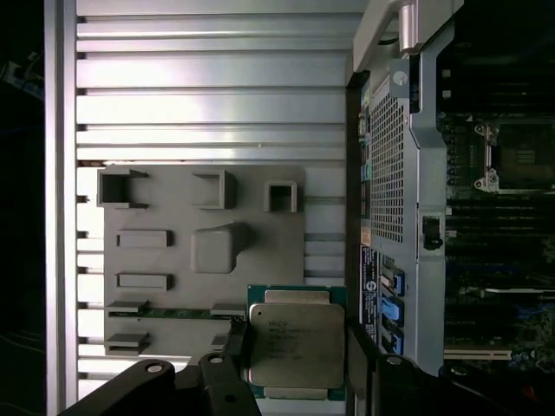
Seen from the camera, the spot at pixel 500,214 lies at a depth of 34 centimetres.
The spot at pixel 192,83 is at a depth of 37 centimetres.
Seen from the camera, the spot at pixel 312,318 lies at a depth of 15 centimetres.
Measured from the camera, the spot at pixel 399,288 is 22 centimetres away.
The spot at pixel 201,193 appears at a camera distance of 37 centimetres.
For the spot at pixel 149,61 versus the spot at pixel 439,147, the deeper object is the spot at pixel 149,61.
